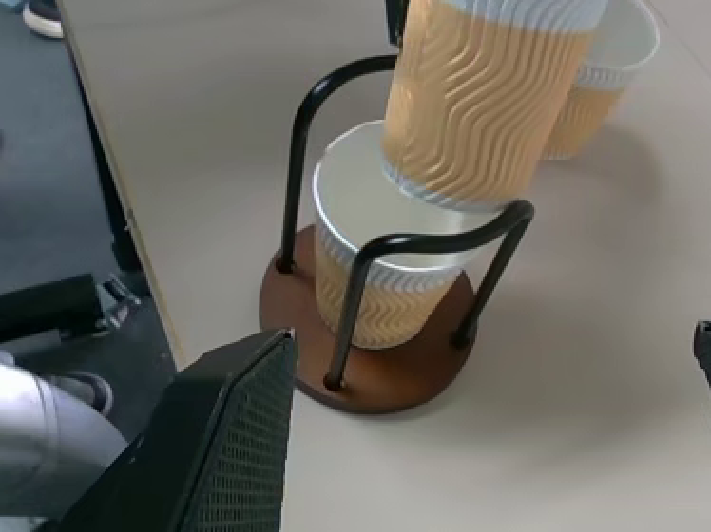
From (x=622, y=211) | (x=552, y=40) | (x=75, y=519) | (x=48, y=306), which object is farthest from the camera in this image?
(x=48, y=306)

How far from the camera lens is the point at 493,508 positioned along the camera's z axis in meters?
0.32

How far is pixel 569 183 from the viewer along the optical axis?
42.0 cm

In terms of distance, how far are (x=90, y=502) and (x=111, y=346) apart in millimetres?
1107

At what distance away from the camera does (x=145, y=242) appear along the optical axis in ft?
1.19

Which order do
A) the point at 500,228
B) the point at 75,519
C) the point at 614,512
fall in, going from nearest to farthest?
the point at 75,519 → the point at 500,228 → the point at 614,512

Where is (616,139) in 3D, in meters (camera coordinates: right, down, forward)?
(0.161, -0.078, 0.446)

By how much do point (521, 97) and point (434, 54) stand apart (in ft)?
0.10

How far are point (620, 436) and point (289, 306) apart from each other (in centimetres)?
16.7

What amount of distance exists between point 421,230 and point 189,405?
20.1cm

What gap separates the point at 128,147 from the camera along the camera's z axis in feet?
1.27

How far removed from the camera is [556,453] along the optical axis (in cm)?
33.6

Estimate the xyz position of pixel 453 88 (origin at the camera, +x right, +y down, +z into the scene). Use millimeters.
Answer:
(30, -54, 223)

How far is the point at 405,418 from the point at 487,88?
0.552ft

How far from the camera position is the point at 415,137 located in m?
0.24

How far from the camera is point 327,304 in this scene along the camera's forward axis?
32.7 cm

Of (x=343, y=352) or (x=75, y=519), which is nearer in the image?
(x=75, y=519)

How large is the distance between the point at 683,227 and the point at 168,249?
0.28 m

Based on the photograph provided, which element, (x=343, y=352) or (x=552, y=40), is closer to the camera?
(x=552, y=40)

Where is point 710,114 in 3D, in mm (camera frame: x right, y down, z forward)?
(234, -100, 472)

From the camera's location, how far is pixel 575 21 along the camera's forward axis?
207 mm

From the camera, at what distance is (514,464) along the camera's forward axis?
33.0 centimetres

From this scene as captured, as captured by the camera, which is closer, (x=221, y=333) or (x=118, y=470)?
(x=118, y=470)
